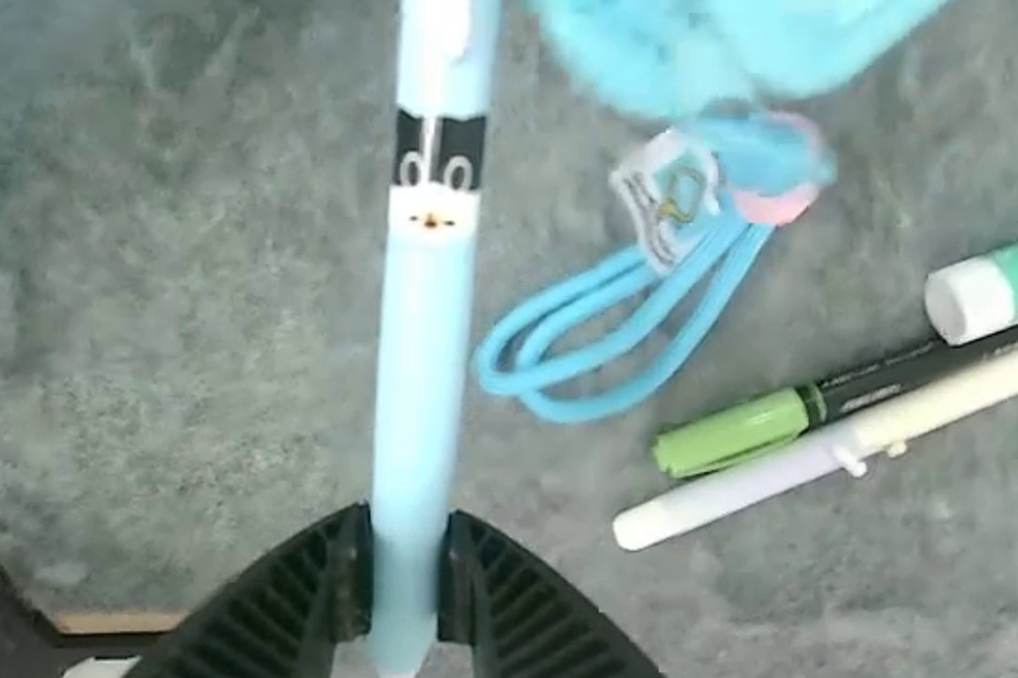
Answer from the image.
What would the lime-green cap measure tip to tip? The physical length of the lime-green cap comes to roughly 42 mm.
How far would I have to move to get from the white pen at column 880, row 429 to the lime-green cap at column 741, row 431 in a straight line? From the white pen at column 880, row 429 to the lime-green cap at column 741, row 431 it is 38 mm.
